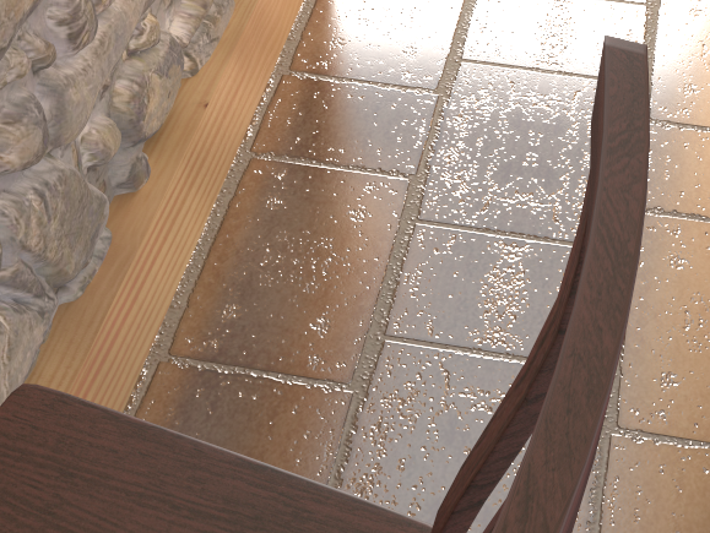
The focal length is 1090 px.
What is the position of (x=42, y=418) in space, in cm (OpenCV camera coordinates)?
(-25, 12, 90)

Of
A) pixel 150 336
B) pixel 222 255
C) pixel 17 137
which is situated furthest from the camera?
pixel 222 255

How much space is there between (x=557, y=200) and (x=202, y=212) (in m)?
0.72

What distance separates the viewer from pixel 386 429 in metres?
1.88

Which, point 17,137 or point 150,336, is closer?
point 17,137

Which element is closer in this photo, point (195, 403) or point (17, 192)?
point (17, 192)

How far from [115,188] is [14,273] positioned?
40 centimetres

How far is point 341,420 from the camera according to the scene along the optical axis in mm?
1896

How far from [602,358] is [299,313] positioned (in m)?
1.72

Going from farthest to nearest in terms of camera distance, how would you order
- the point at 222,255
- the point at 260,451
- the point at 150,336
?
the point at 222,255 → the point at 150,336 → the point at 260,451

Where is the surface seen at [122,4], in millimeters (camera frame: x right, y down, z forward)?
(-376, -425, 1845)

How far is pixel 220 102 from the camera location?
2.21m

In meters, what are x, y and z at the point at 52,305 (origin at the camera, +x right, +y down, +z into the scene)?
(-0.46, 0.06, 1.71)

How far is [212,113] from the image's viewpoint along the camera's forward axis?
85.7 inches

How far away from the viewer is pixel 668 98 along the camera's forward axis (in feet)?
7.92

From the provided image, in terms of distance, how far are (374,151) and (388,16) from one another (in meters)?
0.47

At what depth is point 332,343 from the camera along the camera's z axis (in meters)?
2.01

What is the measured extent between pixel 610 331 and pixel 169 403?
165 centimetres

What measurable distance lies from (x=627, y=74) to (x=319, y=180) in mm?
1863

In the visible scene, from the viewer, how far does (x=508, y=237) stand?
85.1 inches

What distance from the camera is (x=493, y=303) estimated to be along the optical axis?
2.05 metres

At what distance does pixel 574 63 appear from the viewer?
2507 millimetres

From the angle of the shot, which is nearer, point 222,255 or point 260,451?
point 260,451
